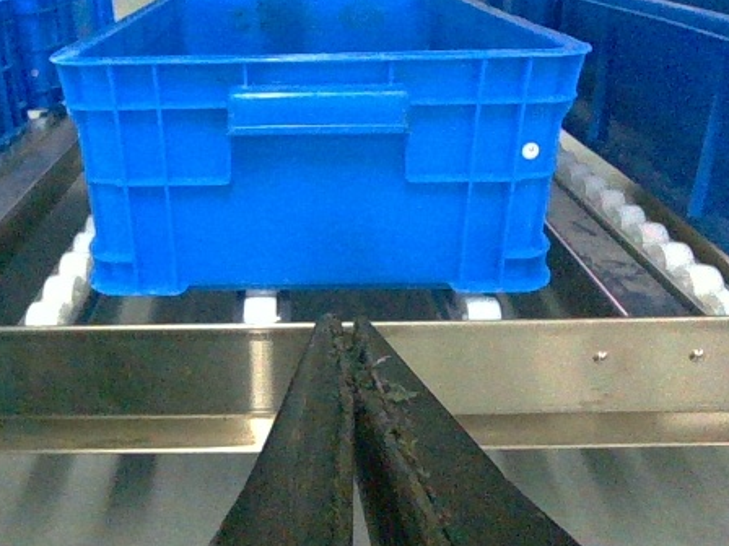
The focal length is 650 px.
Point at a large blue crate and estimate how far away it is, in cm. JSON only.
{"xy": [345, 135], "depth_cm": 38.8}
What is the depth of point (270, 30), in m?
0.78
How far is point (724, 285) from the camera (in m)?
0.47
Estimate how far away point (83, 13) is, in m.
1.01
